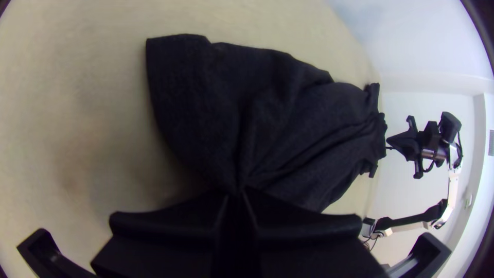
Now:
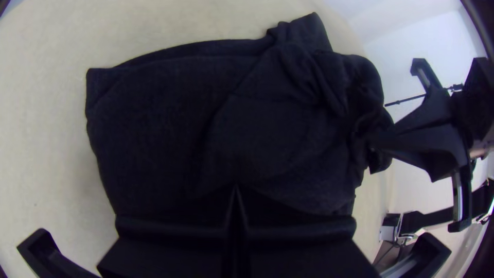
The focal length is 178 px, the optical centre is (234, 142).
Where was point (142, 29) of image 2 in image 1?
[337, 65]
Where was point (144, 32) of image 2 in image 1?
[338, 68]
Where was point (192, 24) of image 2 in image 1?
[345, 72]
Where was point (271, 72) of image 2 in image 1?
[362, 107]
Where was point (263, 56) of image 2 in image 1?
[361, 100]
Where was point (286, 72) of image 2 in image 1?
[364, 109]
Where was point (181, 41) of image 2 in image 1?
[344, 80]
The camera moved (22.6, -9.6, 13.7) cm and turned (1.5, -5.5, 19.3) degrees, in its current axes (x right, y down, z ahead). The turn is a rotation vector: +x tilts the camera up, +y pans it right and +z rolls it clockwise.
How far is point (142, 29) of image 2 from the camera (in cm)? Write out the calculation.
Same point in image 1: (337, 65)
Lens distortion: too large to triangulate
Depth by eye ≈ 10.7 cm
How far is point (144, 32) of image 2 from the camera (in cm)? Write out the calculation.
Same point in image 1: (338, 68)
Lens distortion: too large to triangulate
Depth by eye ≈ 10.8 cm
